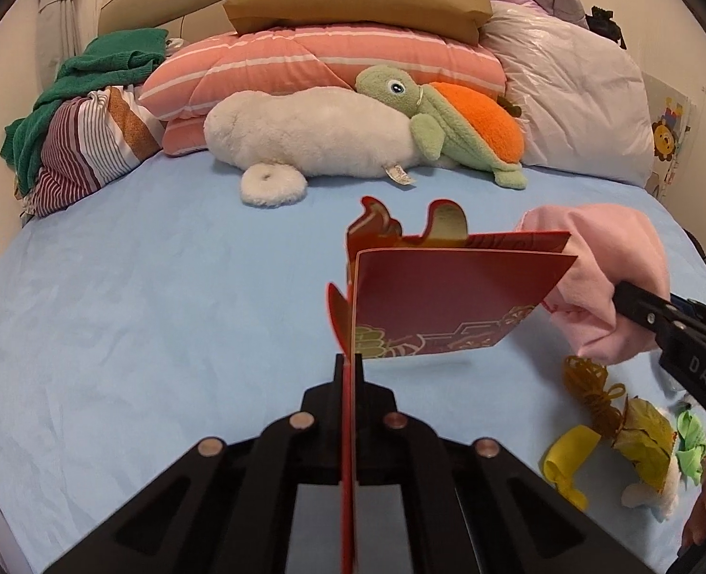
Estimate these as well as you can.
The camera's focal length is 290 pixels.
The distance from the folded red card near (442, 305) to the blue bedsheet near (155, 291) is two hundred forty-three millimetres.
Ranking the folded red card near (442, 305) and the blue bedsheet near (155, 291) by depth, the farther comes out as the blue bedsheet.
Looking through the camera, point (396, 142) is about three hundred two millimetres away.
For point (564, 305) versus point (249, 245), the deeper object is point (249, 245).
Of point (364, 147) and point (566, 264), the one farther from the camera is point (364, 147).
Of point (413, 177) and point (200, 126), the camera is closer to point (413, 177).
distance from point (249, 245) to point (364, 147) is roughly one hundred sixty millimetres
